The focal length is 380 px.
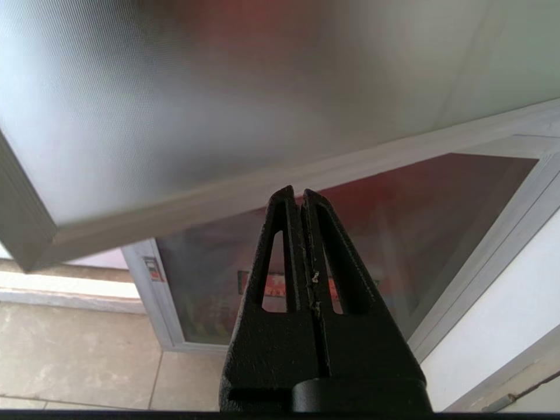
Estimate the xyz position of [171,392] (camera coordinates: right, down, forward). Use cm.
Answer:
(-32.1, 54.1, 111.4)

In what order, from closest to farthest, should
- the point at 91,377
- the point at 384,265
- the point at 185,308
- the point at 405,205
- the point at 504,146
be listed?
1. the point at 504,146
2. the point at 405,205
3. the point at 384,265
4. the point at 185,308
5. the point at 91,377

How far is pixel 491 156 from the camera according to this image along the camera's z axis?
0.51 m

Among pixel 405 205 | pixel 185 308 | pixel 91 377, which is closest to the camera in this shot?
pixel 405 205

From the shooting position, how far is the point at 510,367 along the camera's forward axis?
66.7cm

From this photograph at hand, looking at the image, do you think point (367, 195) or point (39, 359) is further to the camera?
point (39, 359)

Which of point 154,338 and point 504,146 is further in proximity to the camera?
point 154,338

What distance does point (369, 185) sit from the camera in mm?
566

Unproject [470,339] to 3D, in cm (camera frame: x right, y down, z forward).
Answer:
(39.5, 26.8, 79.7)

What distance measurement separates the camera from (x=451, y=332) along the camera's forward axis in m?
0.88

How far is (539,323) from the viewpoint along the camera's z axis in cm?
60.3

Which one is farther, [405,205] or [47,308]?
[47,308]

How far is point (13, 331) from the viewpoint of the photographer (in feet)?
3.94

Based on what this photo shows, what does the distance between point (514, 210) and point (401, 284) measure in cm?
25.1

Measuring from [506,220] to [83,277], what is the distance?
3.654 feet

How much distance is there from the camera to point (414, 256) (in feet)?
2.24

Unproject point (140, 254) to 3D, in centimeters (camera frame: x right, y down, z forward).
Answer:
(-26.5, 8.5, 71.9)

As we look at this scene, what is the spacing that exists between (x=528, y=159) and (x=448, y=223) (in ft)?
0.48

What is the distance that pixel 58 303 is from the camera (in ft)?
4.10

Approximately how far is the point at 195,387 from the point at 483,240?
35.31 inches

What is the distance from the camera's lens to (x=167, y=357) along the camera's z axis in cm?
118.7

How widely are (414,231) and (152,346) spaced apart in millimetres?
947

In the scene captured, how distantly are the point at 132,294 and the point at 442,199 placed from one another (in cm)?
99.5
